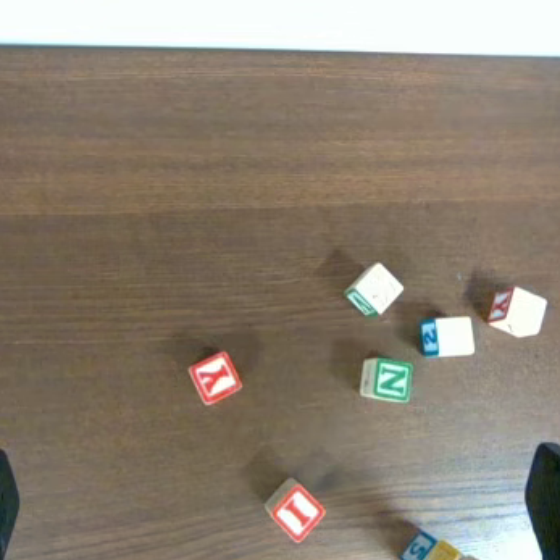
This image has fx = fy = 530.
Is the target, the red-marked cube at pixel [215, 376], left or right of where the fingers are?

Left.

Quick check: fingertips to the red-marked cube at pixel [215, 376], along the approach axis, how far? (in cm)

Approximately 24.4 centimetres.

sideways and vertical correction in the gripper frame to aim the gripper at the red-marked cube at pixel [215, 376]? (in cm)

4.4 centimetres to the left / 15.0 centimetres down.

